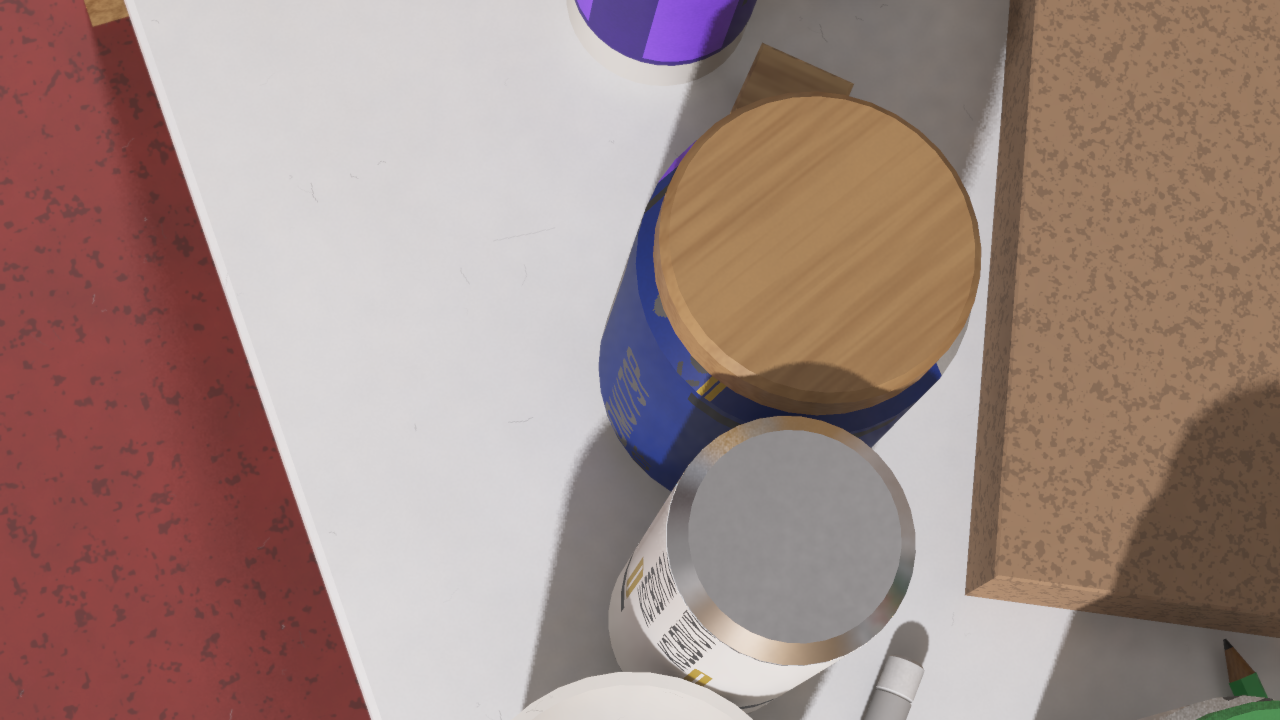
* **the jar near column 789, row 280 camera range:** 471 mm
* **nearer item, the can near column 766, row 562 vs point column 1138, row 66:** The can near column 766, row 562
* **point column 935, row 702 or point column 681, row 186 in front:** Point column 681, row 186
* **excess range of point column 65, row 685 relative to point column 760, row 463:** 697 mm
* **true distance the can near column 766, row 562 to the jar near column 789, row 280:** 68 mm
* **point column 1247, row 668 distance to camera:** 576 mm
